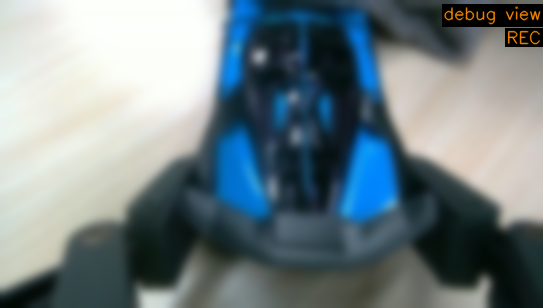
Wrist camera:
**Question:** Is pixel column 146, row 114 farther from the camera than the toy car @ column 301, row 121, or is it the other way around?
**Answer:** Pixel column 146, row 114

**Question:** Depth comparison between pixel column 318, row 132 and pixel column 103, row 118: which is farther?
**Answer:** Pixel column 103, row 118

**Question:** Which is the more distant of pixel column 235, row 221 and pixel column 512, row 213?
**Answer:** Pixel column 512, row 213

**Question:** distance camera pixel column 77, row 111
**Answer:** 12.9 centimeters

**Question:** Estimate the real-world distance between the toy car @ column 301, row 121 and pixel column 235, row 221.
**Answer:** 3.4 centimeters

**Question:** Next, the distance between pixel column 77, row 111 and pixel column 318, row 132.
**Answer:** 11.7 centimeters

